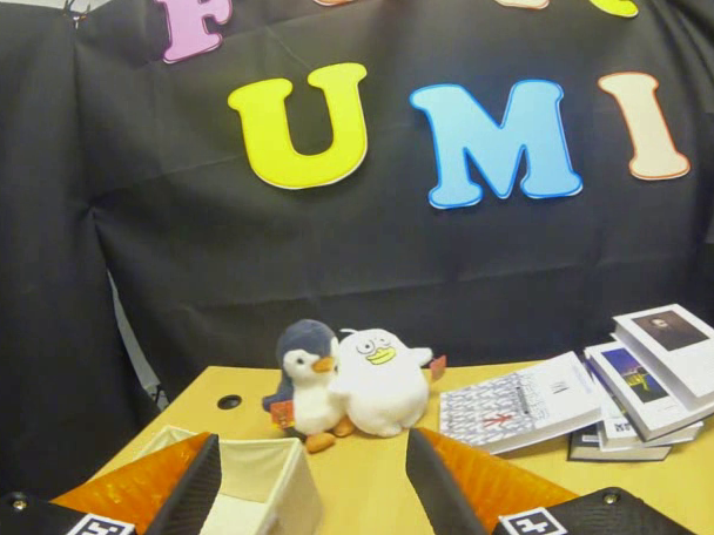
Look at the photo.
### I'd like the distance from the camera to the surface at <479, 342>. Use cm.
roughly 83.7 cm

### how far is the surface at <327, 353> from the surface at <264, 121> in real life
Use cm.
roughly 60.0 cm

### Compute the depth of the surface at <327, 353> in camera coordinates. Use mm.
roughly 555 mm

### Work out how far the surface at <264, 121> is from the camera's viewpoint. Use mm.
roughly 795 mm

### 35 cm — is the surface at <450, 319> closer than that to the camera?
nope

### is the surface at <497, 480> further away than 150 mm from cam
nope

